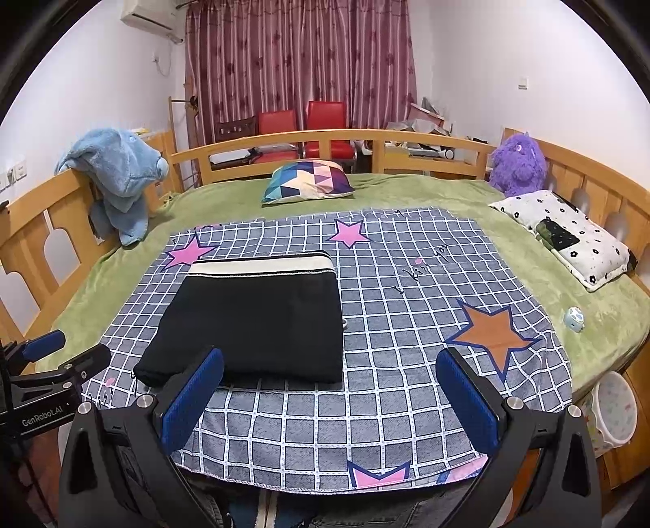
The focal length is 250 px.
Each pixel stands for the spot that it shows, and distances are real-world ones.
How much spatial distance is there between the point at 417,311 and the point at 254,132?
2401mm

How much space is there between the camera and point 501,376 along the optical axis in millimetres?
309

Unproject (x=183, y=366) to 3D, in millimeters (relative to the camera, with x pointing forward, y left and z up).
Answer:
(298, 210, -129)

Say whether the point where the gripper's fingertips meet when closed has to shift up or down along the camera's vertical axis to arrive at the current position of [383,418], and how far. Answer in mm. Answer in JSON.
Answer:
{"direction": "down", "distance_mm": 153}

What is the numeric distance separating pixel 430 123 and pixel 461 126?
0.917 feet

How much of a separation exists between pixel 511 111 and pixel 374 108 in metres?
1.46

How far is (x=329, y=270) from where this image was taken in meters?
0.45

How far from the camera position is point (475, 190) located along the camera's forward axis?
1098mm

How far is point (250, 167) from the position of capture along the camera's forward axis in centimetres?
117.3

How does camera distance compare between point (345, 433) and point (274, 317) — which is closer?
point (345, 433)

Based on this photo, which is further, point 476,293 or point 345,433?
point 476,293

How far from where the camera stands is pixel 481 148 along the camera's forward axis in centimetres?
111.6

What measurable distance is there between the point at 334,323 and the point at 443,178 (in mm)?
1263

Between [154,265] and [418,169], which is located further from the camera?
[418,169]

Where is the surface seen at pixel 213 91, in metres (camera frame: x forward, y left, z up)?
(1.832, 1.187, 1.890)

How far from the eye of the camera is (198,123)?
2028 mm

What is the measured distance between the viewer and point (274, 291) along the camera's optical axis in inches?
16.59

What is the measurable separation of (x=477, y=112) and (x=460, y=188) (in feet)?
3.29

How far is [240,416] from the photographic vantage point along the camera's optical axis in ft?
0.93

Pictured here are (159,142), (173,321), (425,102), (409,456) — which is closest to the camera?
(409,456)

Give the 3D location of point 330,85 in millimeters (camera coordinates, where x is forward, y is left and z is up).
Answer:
(1931, -3, 1870)

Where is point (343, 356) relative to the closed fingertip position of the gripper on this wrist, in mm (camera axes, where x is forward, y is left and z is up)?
(245, -20, -87)

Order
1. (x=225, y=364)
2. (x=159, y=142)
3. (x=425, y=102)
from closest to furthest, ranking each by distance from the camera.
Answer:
(x=225, y=364)
(x=159, y=142)
(x=425, y=102)

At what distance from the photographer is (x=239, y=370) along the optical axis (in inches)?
12.25

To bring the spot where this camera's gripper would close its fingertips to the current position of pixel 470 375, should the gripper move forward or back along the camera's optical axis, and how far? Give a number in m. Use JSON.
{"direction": "back", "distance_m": 0.043}

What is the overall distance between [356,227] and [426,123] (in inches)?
70.52

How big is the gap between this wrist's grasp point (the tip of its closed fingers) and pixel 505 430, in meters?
0.09
